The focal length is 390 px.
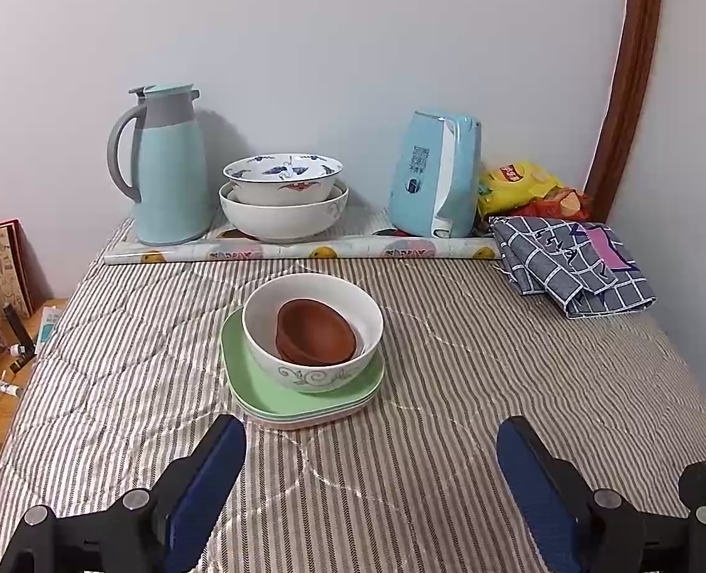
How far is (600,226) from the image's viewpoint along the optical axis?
0.616m

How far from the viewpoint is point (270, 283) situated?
36.2cm

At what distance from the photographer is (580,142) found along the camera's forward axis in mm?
707

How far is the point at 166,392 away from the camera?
1.115ft

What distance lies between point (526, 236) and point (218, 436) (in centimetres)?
54.4

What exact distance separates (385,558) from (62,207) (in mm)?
804

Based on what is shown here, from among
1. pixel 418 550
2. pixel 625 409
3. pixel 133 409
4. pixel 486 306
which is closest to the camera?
pixel 418 550

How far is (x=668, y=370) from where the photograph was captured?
0.414 m

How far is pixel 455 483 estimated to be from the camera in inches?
11.24

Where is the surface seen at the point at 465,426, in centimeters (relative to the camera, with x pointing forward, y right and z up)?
(33.7, 10.7, -13.2)

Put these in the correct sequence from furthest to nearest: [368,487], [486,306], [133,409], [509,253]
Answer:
[509,253], [486,306], [133,409], [368,487]

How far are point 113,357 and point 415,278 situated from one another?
0.401 meters

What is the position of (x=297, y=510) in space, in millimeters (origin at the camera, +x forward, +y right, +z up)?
(259, -45, -172)

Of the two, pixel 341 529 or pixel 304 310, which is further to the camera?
pixel 304 310

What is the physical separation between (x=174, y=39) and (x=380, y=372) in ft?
2.004

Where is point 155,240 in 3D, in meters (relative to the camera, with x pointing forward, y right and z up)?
(0.540, -0.306, 0.076)

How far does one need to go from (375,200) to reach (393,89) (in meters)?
0.218

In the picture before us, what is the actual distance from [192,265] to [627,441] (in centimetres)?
59.7

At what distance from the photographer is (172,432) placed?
304 mm

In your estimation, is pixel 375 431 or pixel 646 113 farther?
pixel 646 113

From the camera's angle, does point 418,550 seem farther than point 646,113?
No

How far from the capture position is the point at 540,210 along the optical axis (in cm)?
62.8

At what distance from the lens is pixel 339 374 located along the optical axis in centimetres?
30.1
